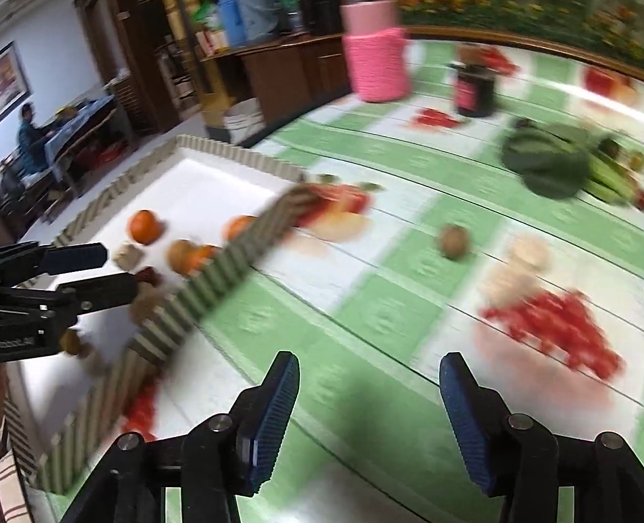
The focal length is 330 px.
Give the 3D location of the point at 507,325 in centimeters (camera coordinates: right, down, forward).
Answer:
(10.4, 3.6, 16.1)

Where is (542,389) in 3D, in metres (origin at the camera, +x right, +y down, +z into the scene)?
(0.111, 0.066, 0.131)

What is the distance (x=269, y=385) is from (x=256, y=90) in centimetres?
175.6

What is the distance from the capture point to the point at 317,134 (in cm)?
37.4

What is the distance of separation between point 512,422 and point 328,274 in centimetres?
16.3

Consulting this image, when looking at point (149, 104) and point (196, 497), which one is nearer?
point (196, 497)

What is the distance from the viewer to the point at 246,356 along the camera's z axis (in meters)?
0.19

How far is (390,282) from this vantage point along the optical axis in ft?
0.67

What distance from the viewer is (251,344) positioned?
0.20m

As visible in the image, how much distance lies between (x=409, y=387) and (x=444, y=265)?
85mm

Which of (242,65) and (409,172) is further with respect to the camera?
(242,65)

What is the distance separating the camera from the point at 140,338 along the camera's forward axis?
0.18m

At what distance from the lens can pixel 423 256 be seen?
0.21 meters

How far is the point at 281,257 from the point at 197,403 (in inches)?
4.68

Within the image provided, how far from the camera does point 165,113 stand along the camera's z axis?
316.1 centimetres

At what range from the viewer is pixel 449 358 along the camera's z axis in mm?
104

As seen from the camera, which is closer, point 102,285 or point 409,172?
point 102,285

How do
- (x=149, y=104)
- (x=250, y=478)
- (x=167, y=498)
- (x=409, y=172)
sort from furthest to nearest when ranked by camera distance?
(x=149, y=104), (x=409, y=172), (x=167, y=498), (x=250, y=478)

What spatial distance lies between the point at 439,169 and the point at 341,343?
0.18 metres

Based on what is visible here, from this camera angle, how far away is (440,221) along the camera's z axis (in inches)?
9.00

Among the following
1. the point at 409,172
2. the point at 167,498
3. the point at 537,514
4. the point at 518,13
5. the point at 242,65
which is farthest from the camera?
the point at 242,65

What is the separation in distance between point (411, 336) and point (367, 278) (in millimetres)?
51

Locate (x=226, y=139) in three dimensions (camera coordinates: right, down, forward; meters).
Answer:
(-0.692, -0.857, 2.157)
